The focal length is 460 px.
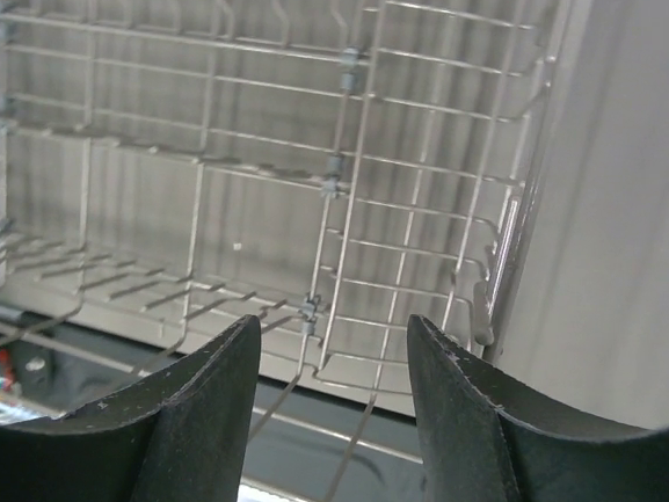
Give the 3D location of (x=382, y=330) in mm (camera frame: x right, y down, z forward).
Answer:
(41, 68, 385)

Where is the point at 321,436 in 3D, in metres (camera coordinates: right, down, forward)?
(-0.012, 0.173, 0.418)

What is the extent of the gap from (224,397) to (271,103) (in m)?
0.313

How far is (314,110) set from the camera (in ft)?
1.201

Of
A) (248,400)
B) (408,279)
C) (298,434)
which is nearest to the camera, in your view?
(248,400)

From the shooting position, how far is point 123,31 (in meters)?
0.390

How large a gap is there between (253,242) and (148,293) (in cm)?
12.5

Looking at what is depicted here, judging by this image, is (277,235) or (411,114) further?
(277,235)

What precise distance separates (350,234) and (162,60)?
8.59 inches

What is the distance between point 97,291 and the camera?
0.457 meters

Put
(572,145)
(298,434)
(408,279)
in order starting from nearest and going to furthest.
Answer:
(572,145), (408,279), (298,434)

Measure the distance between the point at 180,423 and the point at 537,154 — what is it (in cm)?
32.2

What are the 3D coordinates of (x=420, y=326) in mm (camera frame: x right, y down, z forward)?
(25, 22, 131)

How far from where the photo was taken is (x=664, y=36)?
295 millimetres

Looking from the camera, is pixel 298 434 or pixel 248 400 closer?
pixel 248 400

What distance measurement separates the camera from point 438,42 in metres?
0.329

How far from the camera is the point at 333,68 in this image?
1.168ft

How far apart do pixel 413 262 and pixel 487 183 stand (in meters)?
0.084

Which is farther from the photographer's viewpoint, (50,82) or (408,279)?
(50,82)

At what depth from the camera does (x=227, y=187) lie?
400 mm

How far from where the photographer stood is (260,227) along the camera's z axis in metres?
0.399

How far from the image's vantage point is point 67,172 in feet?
1.444

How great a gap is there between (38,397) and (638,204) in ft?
1.997
